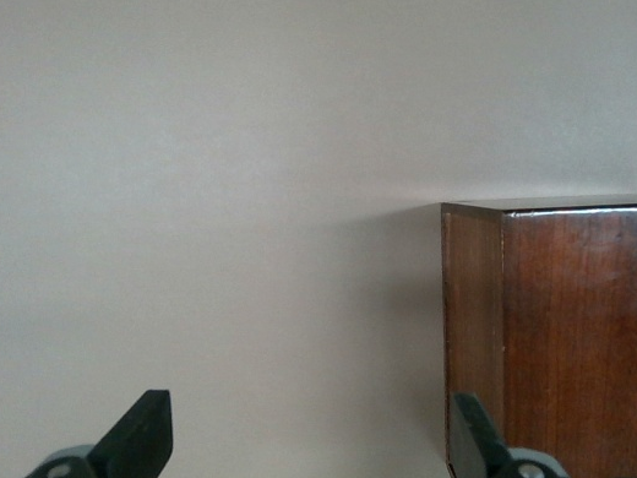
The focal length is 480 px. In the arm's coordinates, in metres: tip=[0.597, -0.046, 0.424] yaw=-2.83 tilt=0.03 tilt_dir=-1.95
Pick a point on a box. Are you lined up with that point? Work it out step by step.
Box: at (593, 354)
Spot straight below the gripper: (327, 264)
Gap right in the image: about 0.223 m
Gap up in the image: about -0.054 m
Image right, in the arm's axes = (cos(yaw), sin(yaw)) = (cos(-2.83), sin(-2.83)) = (-0.952, -0.307)
Image up, in the arm's axes = (-sin(yaw), cos(yaw)) = (0.307, -0.952)
Move = gap right * image right + gap up * image up = 0.223 * (-0.952, -0.307) + (-0.054) * (0.307, -0.952) = (-0.229, -0.017) m
Target = tip + move = (0.597, -0.046) + (-0.229, -0.017) = (0.368, -0.063) m
Length of the move = sqrt((-0.229)^2 + (-0.017)^2) = 0.230 m
Lined up (within 0.02 m)? 0.230 >= 0.02, so no
